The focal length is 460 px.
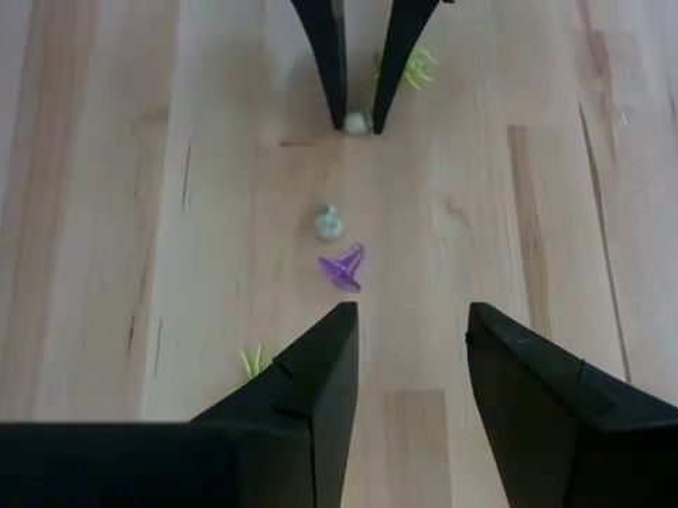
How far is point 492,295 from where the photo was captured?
21.6 centimetres

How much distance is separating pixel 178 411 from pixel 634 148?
26.4cm

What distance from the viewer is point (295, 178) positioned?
23.2 centimetres

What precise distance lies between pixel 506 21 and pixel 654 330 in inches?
7.40

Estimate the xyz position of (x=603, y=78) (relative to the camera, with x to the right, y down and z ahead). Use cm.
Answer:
(15.1, -10.0, 24.7)

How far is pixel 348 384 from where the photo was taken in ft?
0.280

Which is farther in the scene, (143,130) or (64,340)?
(143,130)

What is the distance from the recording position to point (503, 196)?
22.8cm

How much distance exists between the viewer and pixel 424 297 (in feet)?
0.708

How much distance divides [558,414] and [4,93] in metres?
0.290

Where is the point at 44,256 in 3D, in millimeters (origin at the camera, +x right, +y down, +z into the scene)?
(-136, 1, 223)

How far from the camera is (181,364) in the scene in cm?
21.0

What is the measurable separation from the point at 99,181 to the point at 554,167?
230 millimetres

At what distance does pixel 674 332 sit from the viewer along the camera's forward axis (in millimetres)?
209

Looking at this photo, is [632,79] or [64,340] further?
[632,79]

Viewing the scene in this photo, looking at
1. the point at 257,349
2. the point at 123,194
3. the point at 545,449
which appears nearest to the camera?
the point at 545,449

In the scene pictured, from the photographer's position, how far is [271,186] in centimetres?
23.1

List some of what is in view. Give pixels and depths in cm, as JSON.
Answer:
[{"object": "pale trinket", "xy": [358, 123], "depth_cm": 24.0}]
